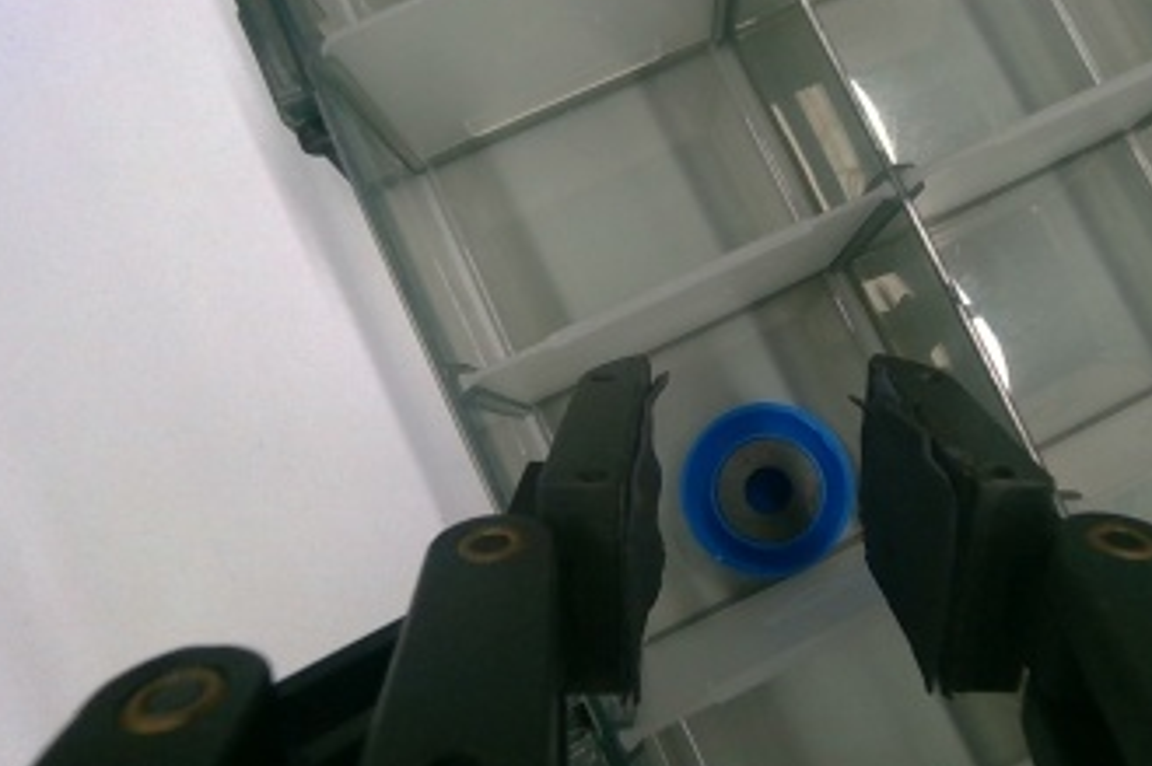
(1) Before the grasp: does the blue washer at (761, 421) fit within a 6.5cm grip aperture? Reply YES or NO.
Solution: YES.
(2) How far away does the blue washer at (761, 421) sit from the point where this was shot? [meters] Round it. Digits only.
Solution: 0.12
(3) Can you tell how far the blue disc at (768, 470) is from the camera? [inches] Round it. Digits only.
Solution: 5
